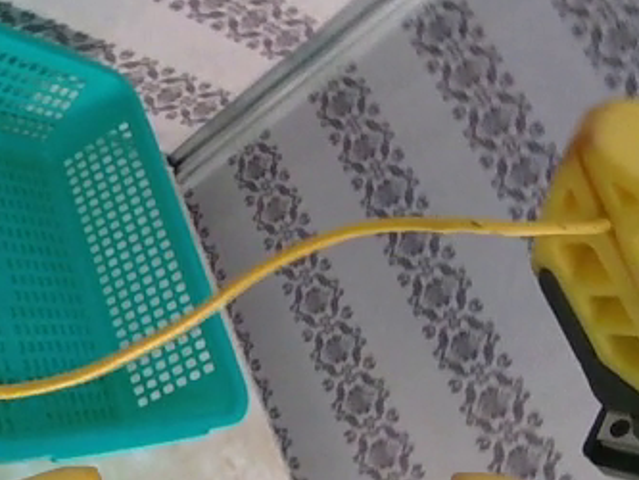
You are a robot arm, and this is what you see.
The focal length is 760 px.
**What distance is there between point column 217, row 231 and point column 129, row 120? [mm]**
About 263 mm, straight-line.

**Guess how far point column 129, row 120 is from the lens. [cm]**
Its depth is about 69.3 cm.

